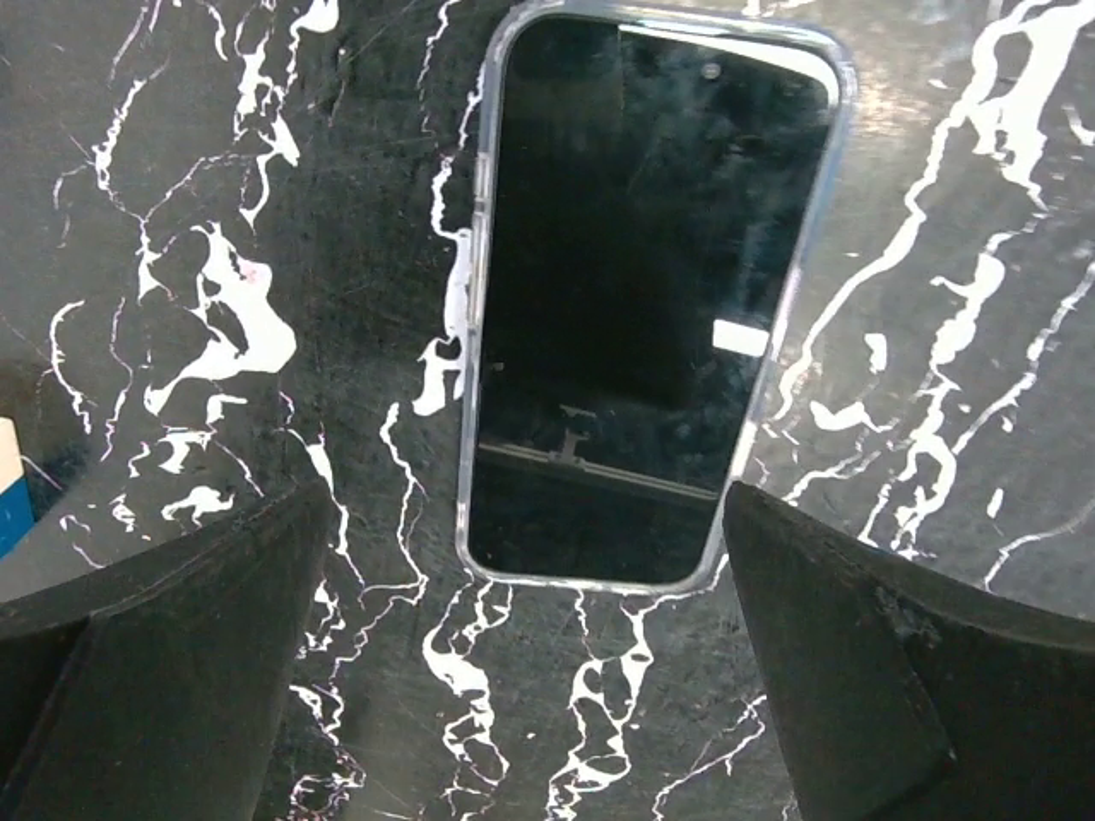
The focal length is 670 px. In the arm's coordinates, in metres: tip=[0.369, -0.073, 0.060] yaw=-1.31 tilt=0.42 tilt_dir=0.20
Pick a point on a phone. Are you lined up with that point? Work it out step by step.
Phone: pixel (656, 144)
Going straight down, the gripper lands at: (524, 429)
Error right in the picture ≈ 0.029 m
Error up in the picture ≈ 0.071 m
Picture right, in the arm's axes = (cos(yaw), sin(yaw)) = (cos(-1.31), sin(-1.31)) = (0.258, -0.966)
Picture up, in the arm's axes = (-sin(yaw), cos(yaw)) = (0.966, 0.258)
Move = error right · picture right + error up · picture up = 0.029 · (0.258, -0.966) + 0.071 · (0.966, 0.258) = (0.076, -0.010) m
Target = tip + move = (0.369, -0.073) + (0.076, -0.010) = (0.445, -0.083) m
Distance to move = √(0.076² + (-0.010)²) = 0.077 m
Lined up (within 0.02 m)? 0.077 ≥ 0.02, so no
